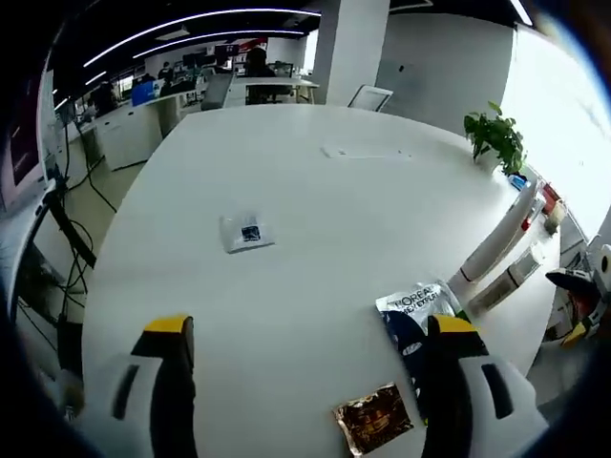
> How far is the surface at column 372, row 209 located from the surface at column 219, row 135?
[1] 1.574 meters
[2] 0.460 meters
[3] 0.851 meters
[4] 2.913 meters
2
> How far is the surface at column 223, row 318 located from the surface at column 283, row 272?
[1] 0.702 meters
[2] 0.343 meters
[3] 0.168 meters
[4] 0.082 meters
4
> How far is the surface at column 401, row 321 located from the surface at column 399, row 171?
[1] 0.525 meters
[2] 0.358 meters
2
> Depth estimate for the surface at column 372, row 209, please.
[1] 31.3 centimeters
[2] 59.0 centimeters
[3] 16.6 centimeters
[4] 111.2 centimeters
1
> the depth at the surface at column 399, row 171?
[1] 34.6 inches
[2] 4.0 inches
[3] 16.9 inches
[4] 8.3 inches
3
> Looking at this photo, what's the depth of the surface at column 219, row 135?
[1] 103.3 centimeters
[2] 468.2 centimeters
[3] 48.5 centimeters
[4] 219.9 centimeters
3
